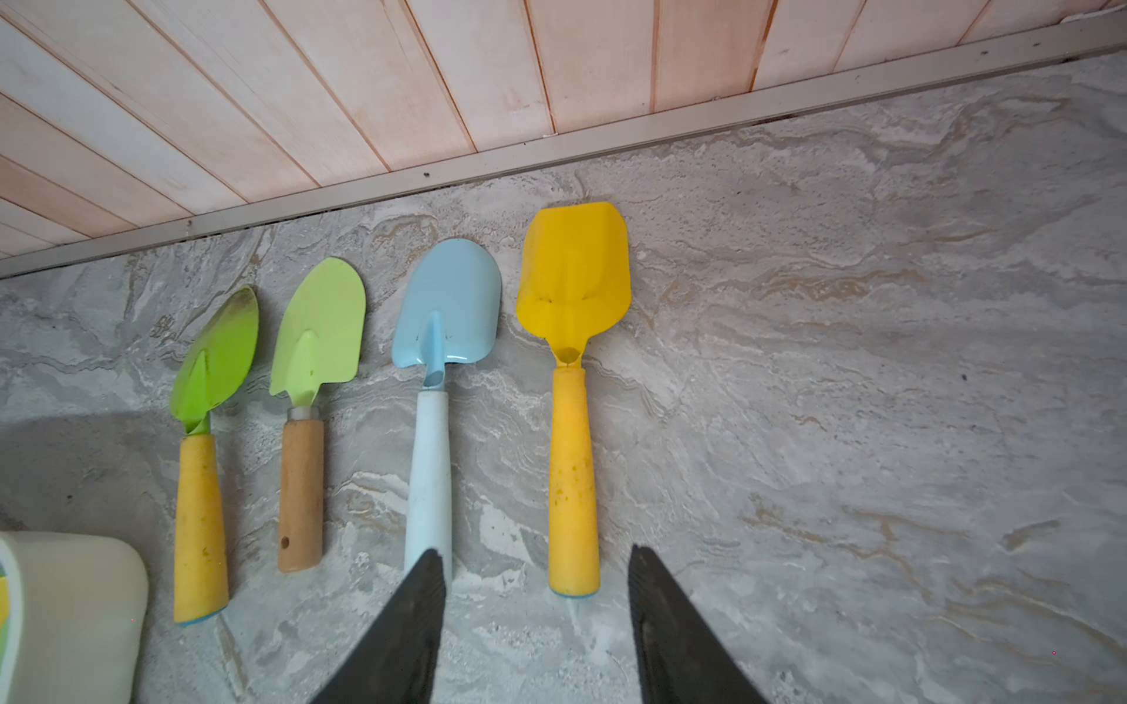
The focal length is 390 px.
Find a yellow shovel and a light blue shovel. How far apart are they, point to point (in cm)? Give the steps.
Yellow shovel: at (573, 299), depth ≈ 20.7 cm
Light blue shovel: at (452, 301), depth ≈ 23.9 cm
Difference across the image ≈ 7.1 cm
Depth difference = 23.9 - 20.7 = 3.2 cm
Distance = sqrt(difference across the image^2 + depth difference^2) = sqrt(7.1^2 + 3.2^2) = 7.8 cm
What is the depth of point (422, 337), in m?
0.233
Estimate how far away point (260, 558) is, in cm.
25.0
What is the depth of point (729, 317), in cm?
21.6
